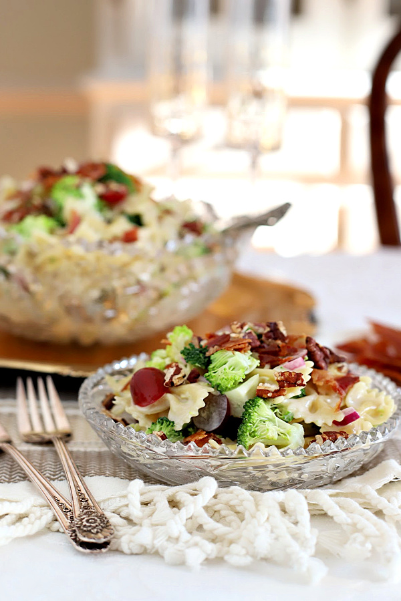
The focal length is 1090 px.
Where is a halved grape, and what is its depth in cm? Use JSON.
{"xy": [147, 386], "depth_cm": 56.0}
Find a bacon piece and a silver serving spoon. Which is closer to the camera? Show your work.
Bacon piece: pixel (333, 384), depth ~ 57.1 cm
Silver serving spoon: pixel (252, 221), depth ~ 76.7 cm
Depths: 57.1 < 76.7
Answer: bacon piece
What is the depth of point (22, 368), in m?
0.726
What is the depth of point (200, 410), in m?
0.547
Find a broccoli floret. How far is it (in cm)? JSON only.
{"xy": [266, 427], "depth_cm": 53.1}
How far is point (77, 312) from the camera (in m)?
0.754
